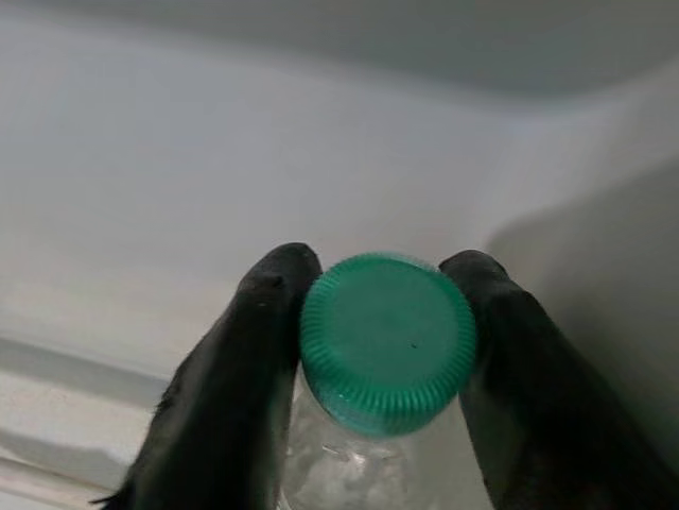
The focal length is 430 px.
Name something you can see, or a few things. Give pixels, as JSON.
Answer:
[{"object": "clear bottle", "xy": [361, 453]}]

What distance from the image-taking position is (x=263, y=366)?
6.4cm

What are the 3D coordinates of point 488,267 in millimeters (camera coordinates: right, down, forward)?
(31, 3, 88)

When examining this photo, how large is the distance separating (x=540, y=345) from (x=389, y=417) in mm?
27

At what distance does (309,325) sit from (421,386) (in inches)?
0.86

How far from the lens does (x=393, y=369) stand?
0.240 feet

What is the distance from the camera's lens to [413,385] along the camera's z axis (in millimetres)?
72

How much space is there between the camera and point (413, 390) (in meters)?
0.07

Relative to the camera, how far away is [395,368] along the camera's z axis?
0.240 ft

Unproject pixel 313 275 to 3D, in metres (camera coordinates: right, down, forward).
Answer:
(-0.005, 0.005, 0.090)

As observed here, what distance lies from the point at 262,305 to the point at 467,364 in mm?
37

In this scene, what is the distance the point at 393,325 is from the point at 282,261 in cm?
2.6

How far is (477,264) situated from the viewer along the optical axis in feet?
0.29

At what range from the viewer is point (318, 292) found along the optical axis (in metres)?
0.08

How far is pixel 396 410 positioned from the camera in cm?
7.1
